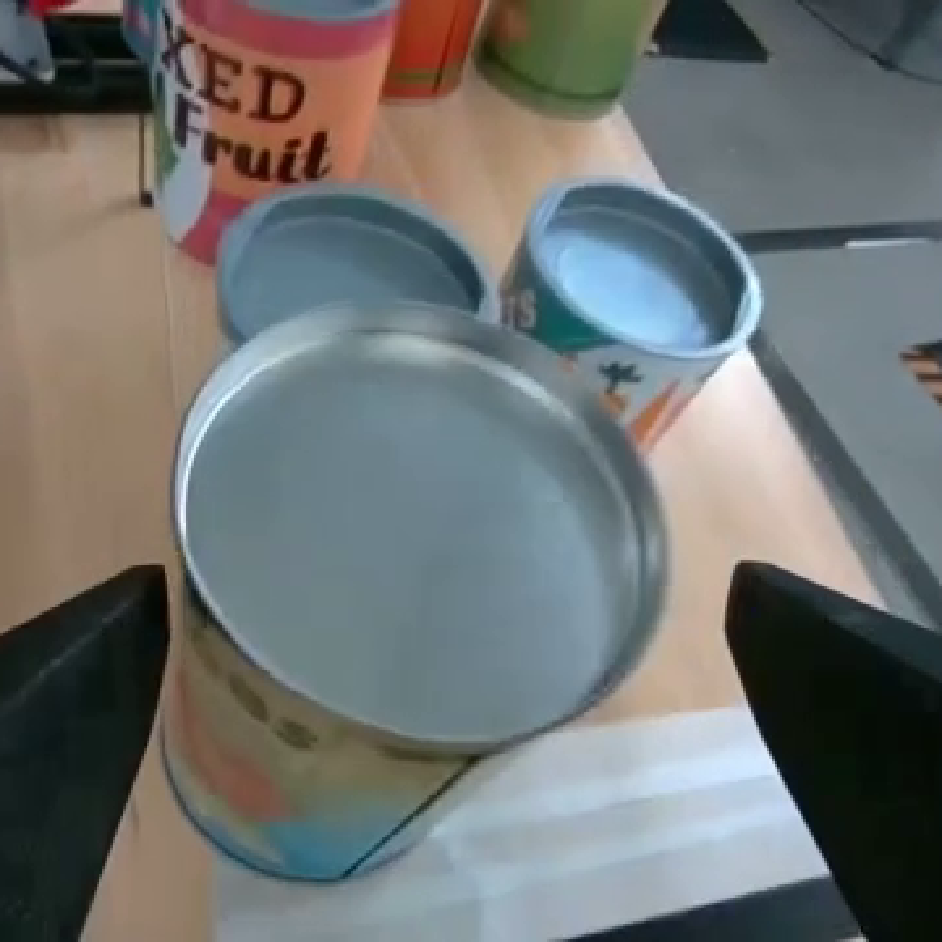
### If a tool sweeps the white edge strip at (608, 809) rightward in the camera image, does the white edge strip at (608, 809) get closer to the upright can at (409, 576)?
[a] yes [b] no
b

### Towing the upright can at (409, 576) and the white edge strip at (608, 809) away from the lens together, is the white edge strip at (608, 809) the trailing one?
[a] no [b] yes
a

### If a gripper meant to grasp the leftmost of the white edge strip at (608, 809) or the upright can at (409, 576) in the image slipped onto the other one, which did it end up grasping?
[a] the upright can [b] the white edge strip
b

